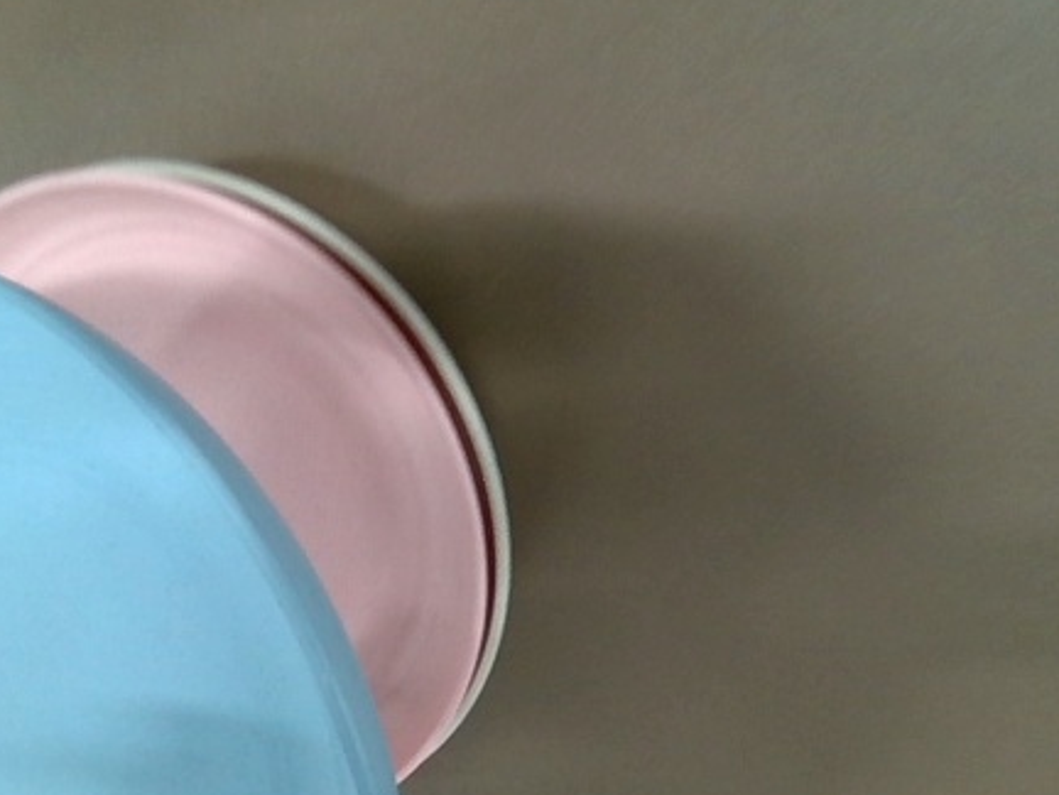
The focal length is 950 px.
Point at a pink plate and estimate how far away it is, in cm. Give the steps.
Pixel: (337, 420)
Edges: (81, 169), (496, 644)
Apparent span = √((496 − 81)² + (644 − 169)²) = 631 px
Actual span ≈ 16.1 cm
Depth = focal length × actual span / apparent span = 950 × 16.1 / 631 = 24.2 cm
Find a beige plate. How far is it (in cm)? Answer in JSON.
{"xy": [498, 545], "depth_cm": 25.4}
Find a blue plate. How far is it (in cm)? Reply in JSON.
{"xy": [18, 641], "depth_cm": 20.9}
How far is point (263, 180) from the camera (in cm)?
25.7
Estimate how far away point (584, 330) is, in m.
0.243
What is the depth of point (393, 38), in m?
0.234
